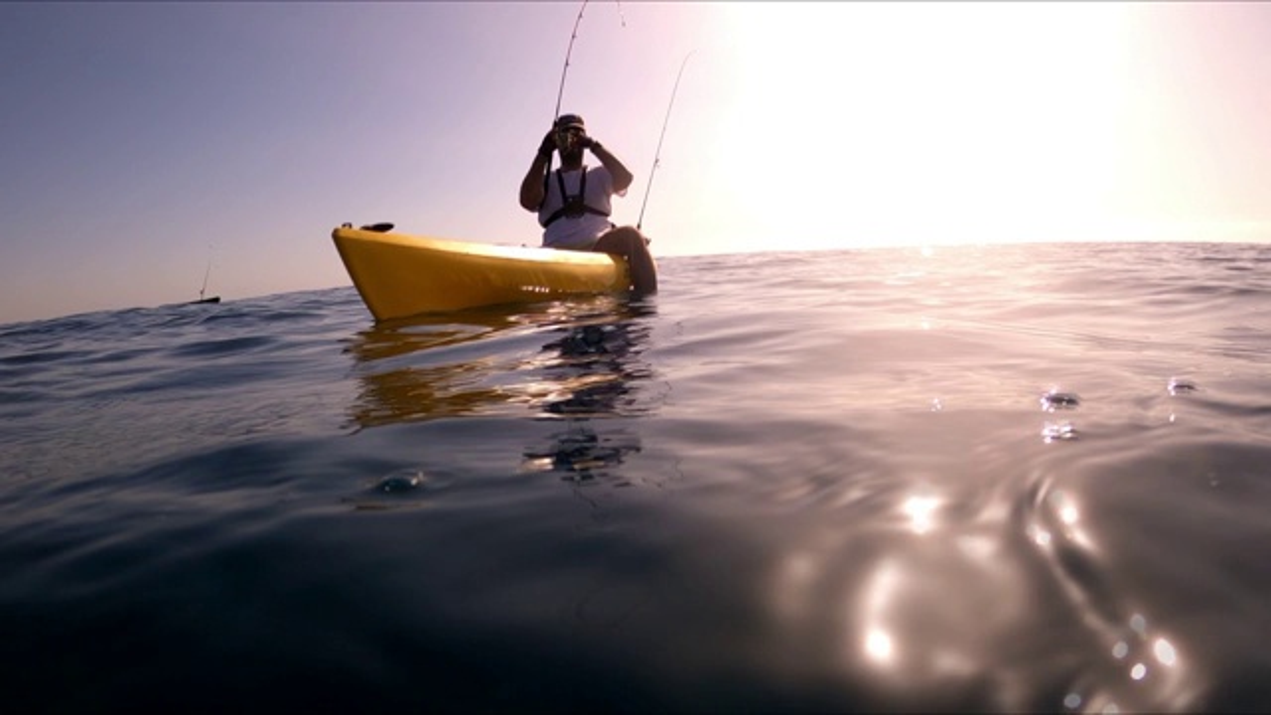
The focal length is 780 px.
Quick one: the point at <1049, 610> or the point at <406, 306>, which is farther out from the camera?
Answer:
point at <406, 306>
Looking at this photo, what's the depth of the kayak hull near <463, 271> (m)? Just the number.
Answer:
4.38
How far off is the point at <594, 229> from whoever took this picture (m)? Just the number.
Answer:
5.46
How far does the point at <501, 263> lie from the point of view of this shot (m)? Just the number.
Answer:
4.51
